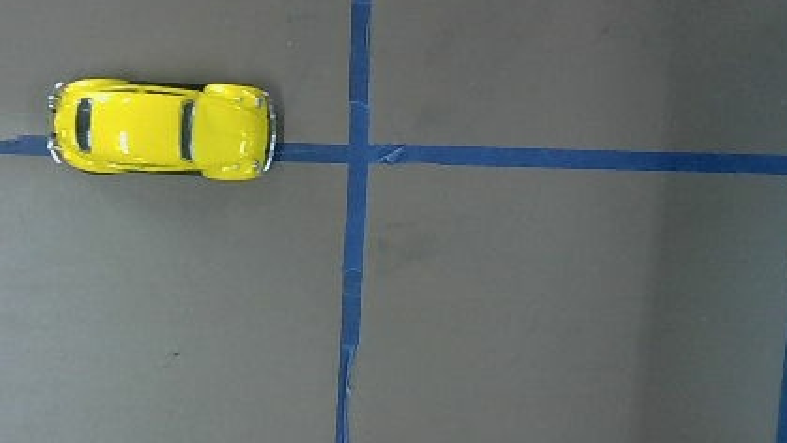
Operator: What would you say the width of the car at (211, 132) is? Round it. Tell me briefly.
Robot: The real-world width of the car at (211, 132) is close to 4 centimetres.
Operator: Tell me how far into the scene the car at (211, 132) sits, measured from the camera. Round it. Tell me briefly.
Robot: From the viewpoint of this photo, the car at (211, 132) is 42 centimetres away.
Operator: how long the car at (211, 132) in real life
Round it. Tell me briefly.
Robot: End to end, the car at (211, 132) spans about 11 centimetres.
